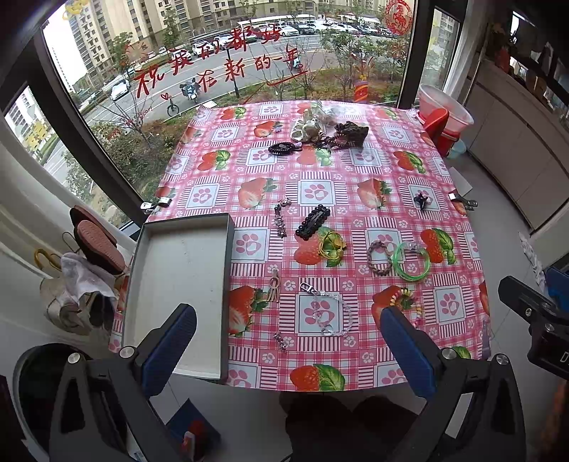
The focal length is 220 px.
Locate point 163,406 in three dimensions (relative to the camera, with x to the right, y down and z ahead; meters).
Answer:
(-0.584, 0.775, 0.700)

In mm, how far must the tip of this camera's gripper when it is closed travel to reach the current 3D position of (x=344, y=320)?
244

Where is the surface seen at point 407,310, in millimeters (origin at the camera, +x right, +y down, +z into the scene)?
(210, 117, 330)

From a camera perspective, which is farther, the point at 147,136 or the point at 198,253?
the point at 147,136

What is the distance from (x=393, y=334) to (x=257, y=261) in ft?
1.035

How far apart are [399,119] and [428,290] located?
0.574 metres

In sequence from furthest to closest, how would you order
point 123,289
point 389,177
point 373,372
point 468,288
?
point 389,177 → point 123,289 → point 468,288 → point 373,372

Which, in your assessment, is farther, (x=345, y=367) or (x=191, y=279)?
(x=191, y=279)

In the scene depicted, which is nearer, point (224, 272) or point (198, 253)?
point (224, 272)

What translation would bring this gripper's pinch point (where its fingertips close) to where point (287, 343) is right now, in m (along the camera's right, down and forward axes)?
(0.001, 0.127, 0.196)

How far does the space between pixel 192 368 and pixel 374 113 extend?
0.845 meters

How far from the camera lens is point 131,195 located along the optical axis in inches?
30.75

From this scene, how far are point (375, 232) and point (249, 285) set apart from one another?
0.839 feet

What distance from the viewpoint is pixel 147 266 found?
403 millimetres

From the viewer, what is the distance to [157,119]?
0.636 meters

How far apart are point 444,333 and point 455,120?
1158 mm

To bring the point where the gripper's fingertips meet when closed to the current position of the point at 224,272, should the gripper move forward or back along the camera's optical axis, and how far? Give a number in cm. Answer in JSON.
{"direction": "forward", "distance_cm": 22.1}

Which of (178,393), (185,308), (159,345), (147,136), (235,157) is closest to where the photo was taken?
(159,345)

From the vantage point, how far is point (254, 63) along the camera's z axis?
0.641 m

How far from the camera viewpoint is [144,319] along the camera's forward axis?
1.140ft

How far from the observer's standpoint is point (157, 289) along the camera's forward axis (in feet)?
1.228

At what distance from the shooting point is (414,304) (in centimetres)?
33.2

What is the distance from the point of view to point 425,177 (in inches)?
18.22

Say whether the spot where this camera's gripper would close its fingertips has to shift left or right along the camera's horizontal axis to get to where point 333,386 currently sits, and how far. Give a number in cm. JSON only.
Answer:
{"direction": "right", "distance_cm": 7.3}

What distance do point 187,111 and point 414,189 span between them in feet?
2.706

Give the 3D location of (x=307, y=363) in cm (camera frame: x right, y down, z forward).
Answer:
(3.3, 19.0, 30.8)

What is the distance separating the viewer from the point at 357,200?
17.29 inches
